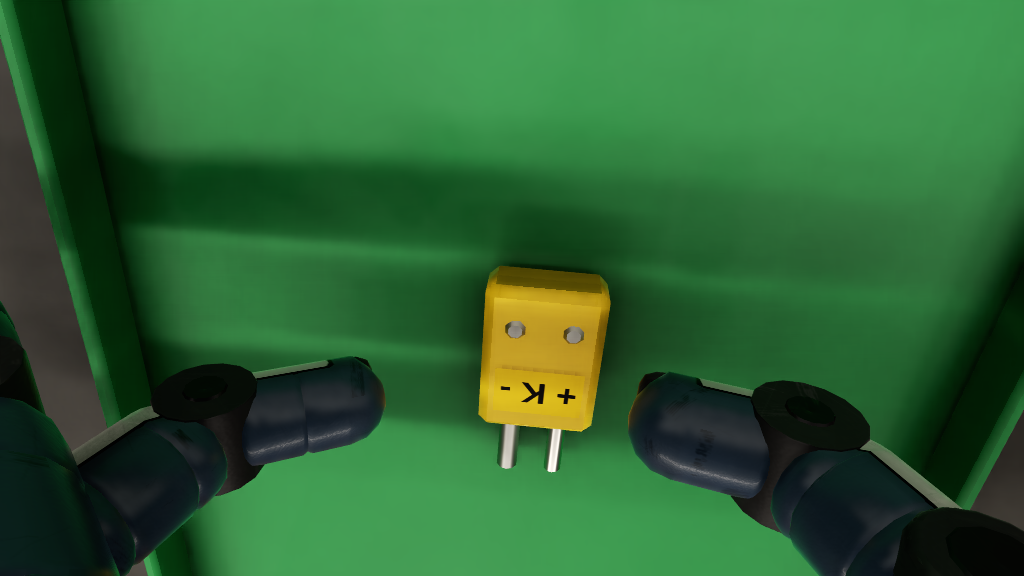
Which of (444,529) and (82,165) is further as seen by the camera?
(444,529)

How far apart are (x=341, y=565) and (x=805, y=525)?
135 mm

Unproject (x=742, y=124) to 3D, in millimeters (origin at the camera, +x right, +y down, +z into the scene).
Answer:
(44, -31, 121)

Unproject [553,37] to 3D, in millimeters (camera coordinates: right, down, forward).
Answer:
(8, -46, 116)

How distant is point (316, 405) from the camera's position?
0.107 m

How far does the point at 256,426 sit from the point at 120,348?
6.4cm

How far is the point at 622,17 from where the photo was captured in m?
0.114

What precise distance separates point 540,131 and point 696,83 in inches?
1.20

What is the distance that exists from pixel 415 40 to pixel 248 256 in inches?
2.40

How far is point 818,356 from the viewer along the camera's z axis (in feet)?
0.466

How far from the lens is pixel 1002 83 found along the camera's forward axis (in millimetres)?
114

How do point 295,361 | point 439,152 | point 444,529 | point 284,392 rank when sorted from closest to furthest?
point 284,392 < point 439,152 < point 295,361 < point 444,529

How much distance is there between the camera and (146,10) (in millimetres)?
118

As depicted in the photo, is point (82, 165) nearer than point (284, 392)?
No

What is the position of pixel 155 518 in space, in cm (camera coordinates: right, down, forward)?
(-5.0, 3.2, 8.8)

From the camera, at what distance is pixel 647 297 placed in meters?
0.138

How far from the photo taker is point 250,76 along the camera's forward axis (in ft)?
0.402

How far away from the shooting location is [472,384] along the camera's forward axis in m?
0.152

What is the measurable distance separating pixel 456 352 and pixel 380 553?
0.073 metres

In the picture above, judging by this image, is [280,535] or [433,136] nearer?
[433,136]

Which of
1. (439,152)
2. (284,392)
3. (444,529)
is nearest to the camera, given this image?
(284,392)

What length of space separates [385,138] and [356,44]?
18mm

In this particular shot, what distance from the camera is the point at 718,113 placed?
12.0 centimetres
